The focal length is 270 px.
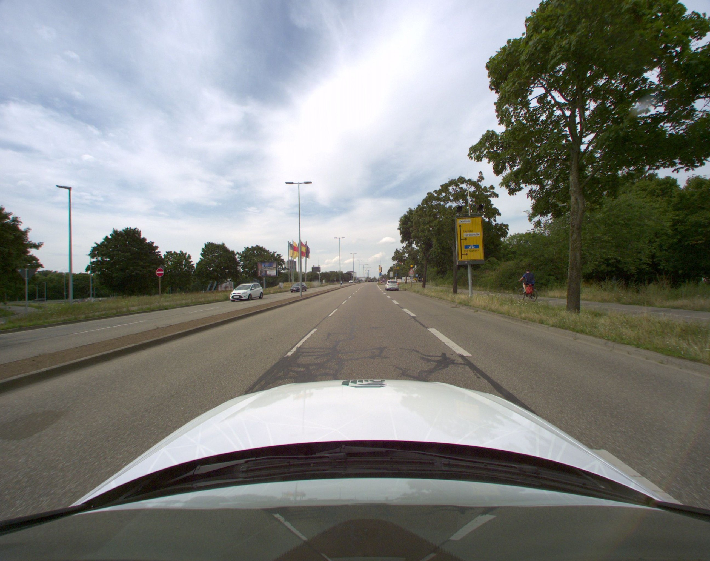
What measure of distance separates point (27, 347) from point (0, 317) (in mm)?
1873

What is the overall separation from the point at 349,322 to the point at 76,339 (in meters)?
8.67

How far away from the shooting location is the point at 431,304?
56.0 ft

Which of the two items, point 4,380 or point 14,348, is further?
point 14,348

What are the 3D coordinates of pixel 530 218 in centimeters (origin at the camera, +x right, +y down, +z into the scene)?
(814, -283, 1264)

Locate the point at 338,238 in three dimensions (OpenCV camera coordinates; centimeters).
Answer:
(-449, -844, 5591)

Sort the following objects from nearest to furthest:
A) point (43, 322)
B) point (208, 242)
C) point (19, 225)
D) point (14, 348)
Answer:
point (14, 348), point (43, 322), point (19, 225), point (208, 242)

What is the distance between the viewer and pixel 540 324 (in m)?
8.24

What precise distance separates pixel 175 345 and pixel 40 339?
6476mm

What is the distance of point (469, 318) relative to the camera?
34.5ft

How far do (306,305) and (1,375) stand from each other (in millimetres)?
12832

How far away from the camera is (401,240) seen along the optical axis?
3300 cm

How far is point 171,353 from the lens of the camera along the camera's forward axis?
5901 mm

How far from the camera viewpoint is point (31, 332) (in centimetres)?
1059

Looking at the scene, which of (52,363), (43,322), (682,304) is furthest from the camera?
(43,322)

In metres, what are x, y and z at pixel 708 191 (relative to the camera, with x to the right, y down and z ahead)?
(28.00, -6.96, 21.35)

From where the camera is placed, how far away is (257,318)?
1120 centimetres

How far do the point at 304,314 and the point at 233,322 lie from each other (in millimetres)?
3231

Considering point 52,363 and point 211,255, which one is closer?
point 52,363

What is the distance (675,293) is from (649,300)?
1.92m

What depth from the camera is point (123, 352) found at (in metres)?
5.70

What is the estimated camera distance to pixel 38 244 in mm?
26638

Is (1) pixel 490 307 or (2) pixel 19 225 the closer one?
(1) pixel 490 307
